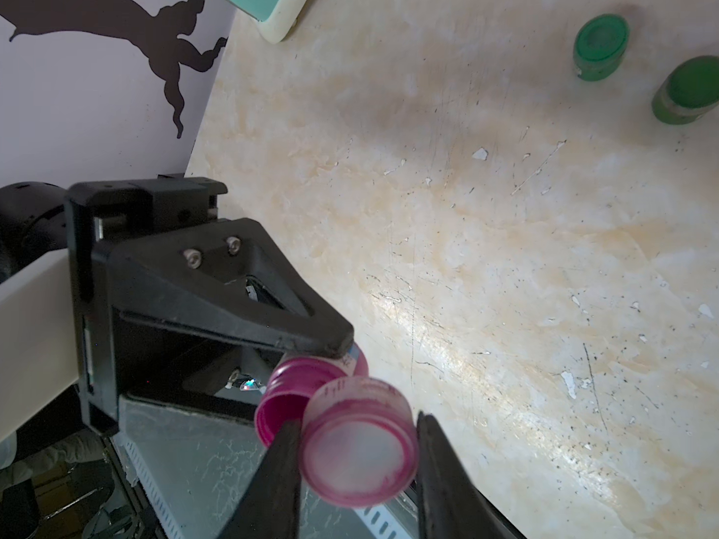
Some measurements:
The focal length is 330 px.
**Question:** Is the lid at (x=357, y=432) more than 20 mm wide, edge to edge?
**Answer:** yes

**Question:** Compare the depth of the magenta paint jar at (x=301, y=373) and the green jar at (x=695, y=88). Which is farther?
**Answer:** the green jar

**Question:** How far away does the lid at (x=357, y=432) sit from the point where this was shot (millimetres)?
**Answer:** 85 mm

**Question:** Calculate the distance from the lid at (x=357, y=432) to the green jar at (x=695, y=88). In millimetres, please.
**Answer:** 296 mm

